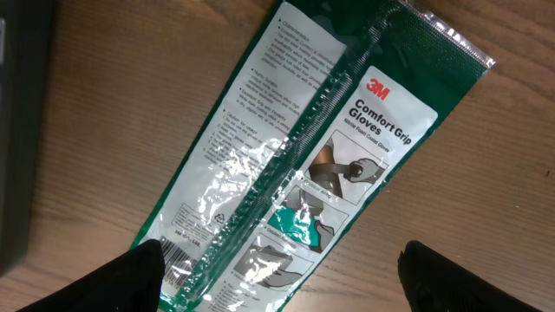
With y growing downward, would a filter keeping objects whose y is greater than the y of the barcode keep the package?
=> no
Suppose the frame were flipped horizontally; would the barcode then be rightward of the package?
=> yes
If a text caption were centered exactly between the barcode and the package, on which side of the caption would the package be: left or right?
=> right
Which of the barcode or the package survives longer if the picture is cropped upward from its bottom?
=> the package
